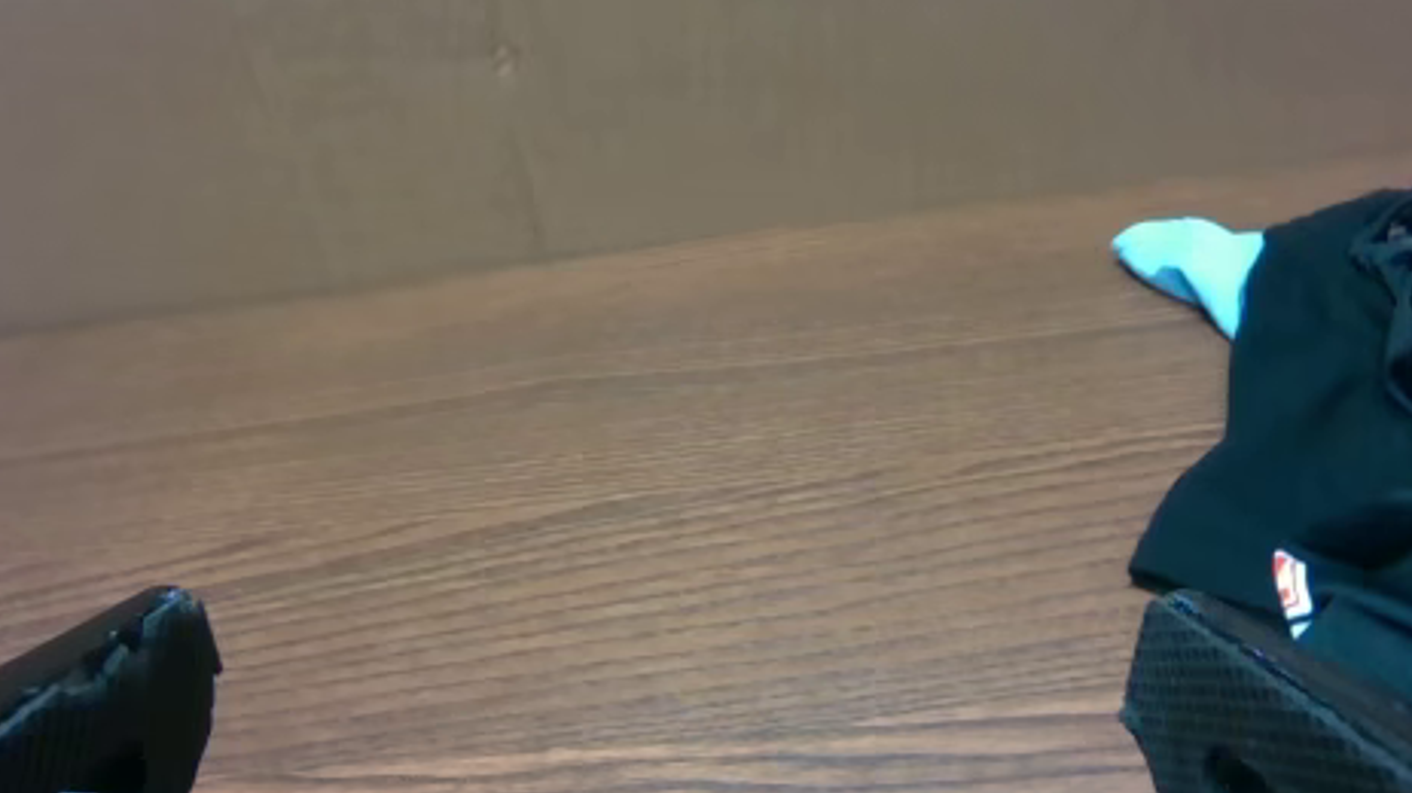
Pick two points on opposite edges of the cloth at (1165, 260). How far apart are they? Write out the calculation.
True size ≈ 6.8 cm
Endpoints: (1115, 245), (1241, 283)
Size in the image = √((1241 − 1115)² + (283 − 245)²) = 132 px
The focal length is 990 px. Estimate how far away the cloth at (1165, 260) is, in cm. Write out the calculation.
Distance from the camera = focal length × true size / size in the image = 990 × 6.8 / 132 = 51.0 cm
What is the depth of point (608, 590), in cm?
36.5
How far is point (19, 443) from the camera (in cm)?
54.0
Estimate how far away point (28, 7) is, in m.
0.577
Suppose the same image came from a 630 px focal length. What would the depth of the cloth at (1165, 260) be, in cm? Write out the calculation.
Distance from the camera = focal length × true size / size in the image = 630 × 6.8 / 132 = 32.5 cm
